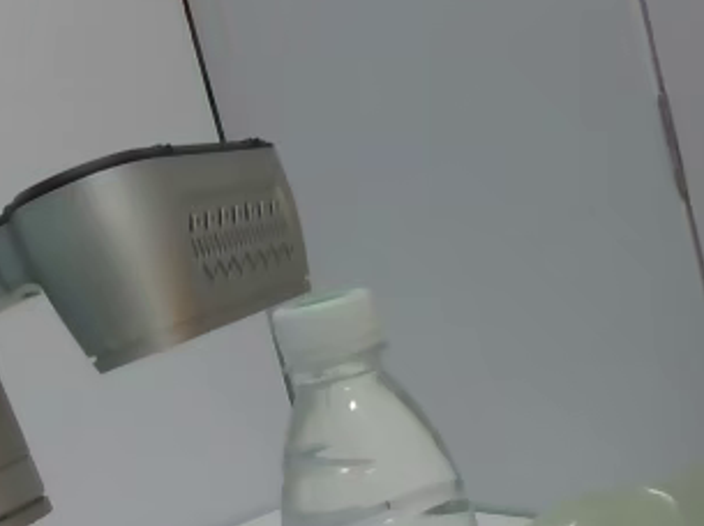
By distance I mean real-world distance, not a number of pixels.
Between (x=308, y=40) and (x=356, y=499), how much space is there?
1.578ft

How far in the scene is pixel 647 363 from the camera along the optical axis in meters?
0.674

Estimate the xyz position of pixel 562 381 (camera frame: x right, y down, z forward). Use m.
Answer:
(0.110, 0.063, 0.730)

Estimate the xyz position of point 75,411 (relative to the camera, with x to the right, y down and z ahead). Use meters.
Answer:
(-0.176, 0.095, 0.889)

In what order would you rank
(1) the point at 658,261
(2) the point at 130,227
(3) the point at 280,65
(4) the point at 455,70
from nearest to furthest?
(2) the point at 130,227
(1) the point at 658,261
(4) the point at 455,70
(3) the point at 280,65

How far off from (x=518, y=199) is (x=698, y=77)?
14.1cm

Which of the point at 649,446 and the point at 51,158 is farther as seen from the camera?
the point at 51,158

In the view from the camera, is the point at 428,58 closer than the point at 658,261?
No

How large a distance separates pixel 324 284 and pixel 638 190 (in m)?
0.295

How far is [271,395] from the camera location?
0.963 meters

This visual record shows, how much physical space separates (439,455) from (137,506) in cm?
51.7

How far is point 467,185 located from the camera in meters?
0.755

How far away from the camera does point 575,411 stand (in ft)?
2.379

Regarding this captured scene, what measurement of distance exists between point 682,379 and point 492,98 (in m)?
0.175

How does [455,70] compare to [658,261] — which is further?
[455,70]

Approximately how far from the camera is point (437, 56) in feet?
2.466

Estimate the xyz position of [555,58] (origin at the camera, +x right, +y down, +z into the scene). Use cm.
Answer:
(9.8, -9.8, 67.6)

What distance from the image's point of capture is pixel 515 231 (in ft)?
2.399

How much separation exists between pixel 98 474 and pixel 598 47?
43.8 cm

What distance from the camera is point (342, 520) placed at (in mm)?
414

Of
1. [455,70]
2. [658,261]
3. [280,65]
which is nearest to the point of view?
[658,261]

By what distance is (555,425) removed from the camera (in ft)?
2.434

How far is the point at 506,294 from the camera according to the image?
0.749 metres
